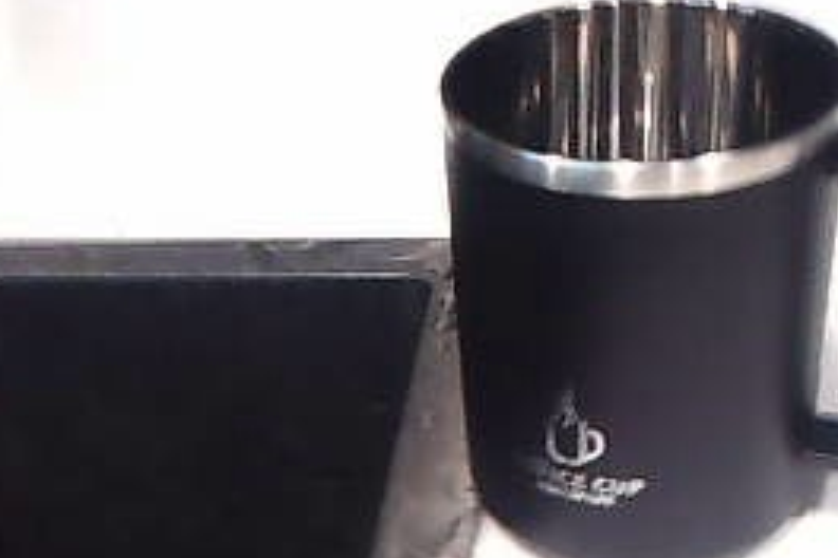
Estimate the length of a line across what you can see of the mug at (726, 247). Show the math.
True span ~ 12.6 cm
Opposite edges: (711, 4), (746, 551)
Apparent span = sqrt((746 - 711)**2 + (551 - 4)**2) = 548 px
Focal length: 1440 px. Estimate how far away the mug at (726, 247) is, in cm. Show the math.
Distance = focal length * true span / apparent span = 1440 * 12.6 / 548 = 33.1 cm
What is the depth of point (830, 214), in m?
0.294
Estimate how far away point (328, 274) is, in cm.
45.2
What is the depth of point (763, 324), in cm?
29.7
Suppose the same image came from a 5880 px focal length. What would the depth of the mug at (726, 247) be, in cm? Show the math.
Distance = focal length * true span / apparent span = 5880 * 12.6 / 548 = 135.2 cm
